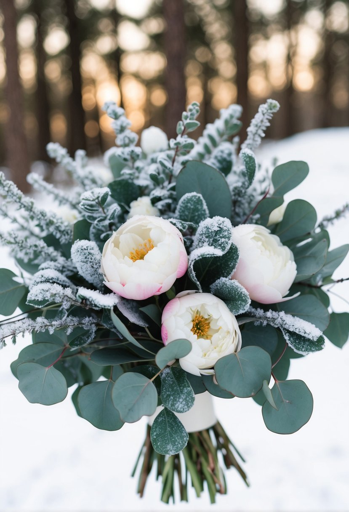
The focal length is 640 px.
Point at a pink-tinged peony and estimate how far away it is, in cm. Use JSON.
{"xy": [144, 258], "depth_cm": 59.7}
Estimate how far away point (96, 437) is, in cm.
107.5
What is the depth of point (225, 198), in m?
0.69
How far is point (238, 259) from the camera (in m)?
0.64
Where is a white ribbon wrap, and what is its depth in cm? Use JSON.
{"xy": [195, 414], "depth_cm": 78.9}
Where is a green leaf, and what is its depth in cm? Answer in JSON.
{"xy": [113, 356], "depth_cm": 64.4}
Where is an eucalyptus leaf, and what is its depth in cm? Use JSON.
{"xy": [206, 187], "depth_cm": 68.9}
